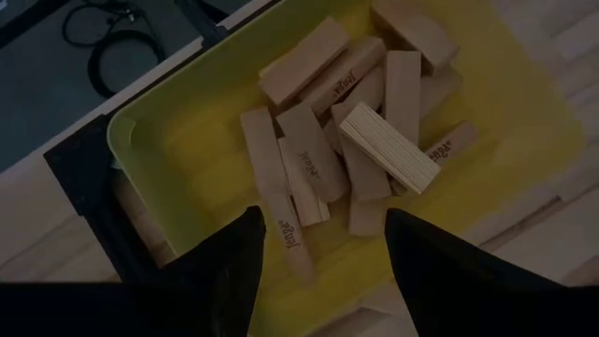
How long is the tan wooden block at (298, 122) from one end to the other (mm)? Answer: 75 millimetres
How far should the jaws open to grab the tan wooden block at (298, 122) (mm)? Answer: 25 millimetres
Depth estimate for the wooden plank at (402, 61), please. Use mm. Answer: 221 millimetres
